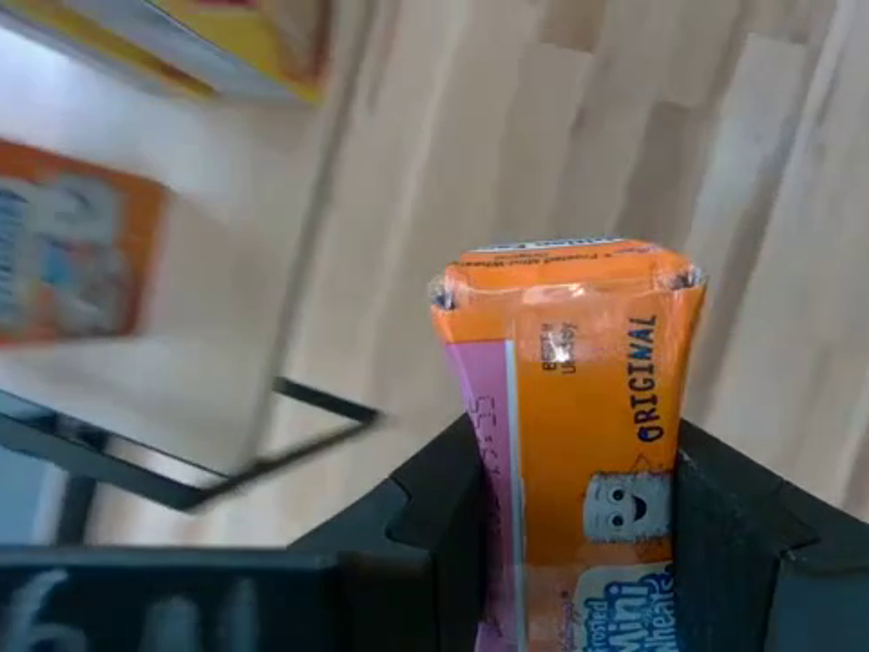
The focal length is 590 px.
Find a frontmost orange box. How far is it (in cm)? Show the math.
Position in the image: (49, 218)
Opposite edges: (53, 154), (53, 341)
Span in the image = 341 − 154 = 187 px
True span ≈ 7.2 cm
Depth = focal length × true span ÷ span in the image = 590 × 7.2 ÷ 187 = 22.7 cm
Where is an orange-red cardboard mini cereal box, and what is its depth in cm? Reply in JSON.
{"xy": [563, 316], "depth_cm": 8.0}
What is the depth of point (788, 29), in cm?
35.0
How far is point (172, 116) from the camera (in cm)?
25.9
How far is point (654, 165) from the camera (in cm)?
36.7
